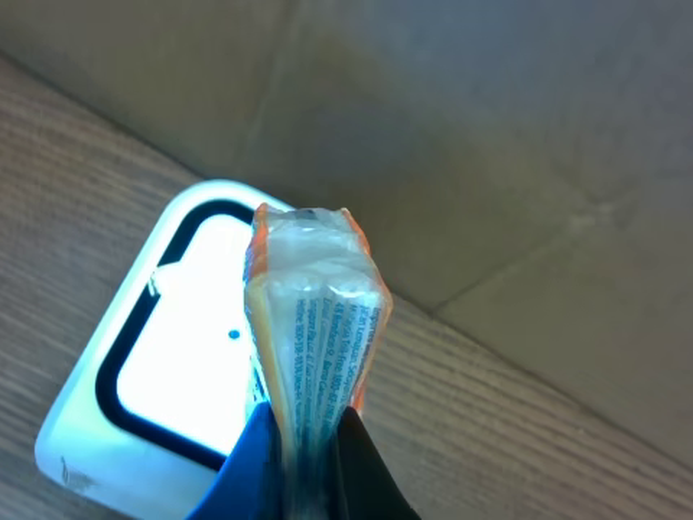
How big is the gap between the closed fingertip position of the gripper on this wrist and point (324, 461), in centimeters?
1.4

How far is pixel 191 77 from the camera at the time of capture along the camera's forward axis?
22.4cm

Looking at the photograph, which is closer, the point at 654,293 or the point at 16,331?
the point at 16,331

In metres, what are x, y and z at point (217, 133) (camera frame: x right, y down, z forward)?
(-0.069, -0.068, 0.246)

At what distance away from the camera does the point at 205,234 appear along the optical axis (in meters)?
0.159

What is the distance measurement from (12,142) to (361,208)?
18.8 cm

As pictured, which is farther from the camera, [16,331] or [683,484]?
[683,484]

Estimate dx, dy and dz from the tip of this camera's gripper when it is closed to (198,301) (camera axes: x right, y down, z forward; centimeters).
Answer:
(-4.3, -2.1, 6.0)

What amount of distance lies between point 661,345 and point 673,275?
54 millimetres

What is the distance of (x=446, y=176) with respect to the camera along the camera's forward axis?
0.215 metres

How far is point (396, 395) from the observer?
26.0cm

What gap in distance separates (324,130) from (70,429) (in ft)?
0.519

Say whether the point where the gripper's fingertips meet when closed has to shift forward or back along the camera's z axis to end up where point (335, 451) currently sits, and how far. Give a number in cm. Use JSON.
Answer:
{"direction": "back", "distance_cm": 2.0}

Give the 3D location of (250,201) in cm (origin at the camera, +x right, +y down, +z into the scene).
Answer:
(-3.5, -2.1, 16.6)

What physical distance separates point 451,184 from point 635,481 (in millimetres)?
229

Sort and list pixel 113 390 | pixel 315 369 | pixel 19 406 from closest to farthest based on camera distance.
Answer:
pixel 315 369
pixel 113 390
pixel 19 406

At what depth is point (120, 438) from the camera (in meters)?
0.142

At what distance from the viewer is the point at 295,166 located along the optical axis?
0.244 m

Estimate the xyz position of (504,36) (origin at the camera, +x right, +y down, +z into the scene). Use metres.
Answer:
(0.053, -0.076, 0.161)

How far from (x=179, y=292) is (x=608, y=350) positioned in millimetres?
230

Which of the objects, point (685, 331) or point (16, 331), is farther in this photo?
point (685, 331)

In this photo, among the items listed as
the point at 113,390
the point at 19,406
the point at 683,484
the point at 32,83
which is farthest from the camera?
the point at 683,484

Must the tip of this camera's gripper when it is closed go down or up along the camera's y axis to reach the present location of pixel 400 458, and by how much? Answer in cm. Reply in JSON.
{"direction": "down", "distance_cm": 6.8}

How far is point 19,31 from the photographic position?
246mm

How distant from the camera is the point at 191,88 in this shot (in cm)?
23.0

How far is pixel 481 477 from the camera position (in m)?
0.259

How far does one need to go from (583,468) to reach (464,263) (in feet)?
0.489
